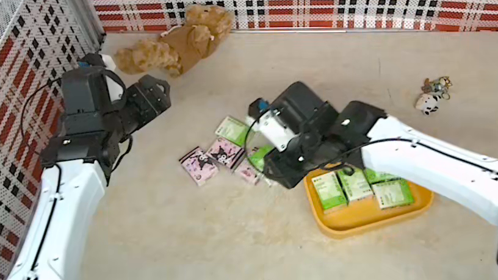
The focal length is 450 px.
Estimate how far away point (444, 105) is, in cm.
109.9
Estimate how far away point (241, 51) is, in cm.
121.4
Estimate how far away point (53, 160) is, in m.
0.550
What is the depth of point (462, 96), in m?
1.103
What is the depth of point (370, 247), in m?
0.878
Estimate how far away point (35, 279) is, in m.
0.425
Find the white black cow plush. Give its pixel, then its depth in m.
(427, 104), 1.061 m
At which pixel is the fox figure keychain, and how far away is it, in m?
(442, 85), 1.103 m
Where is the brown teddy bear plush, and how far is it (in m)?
(174, 50), 1.074 m
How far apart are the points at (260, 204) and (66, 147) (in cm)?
45.4
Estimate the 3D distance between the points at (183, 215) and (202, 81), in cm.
35.4
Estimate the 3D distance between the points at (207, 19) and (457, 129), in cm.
66.6
